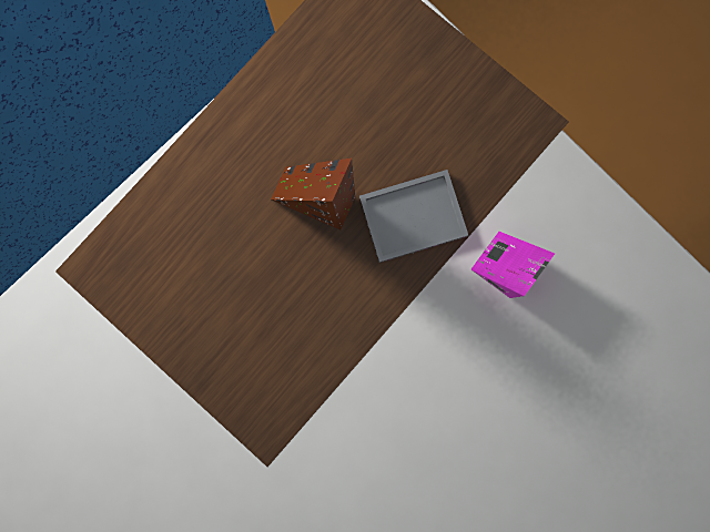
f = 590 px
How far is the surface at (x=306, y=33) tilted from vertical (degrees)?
90

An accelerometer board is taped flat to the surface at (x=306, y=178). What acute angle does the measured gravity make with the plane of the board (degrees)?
28

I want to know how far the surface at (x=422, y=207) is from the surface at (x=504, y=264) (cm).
11.0

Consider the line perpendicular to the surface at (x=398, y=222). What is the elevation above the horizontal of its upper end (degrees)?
90

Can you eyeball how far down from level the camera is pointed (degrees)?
85

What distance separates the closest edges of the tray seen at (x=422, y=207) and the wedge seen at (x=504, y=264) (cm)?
2.5

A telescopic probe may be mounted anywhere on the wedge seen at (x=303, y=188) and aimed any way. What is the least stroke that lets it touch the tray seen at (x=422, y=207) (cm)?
0.5

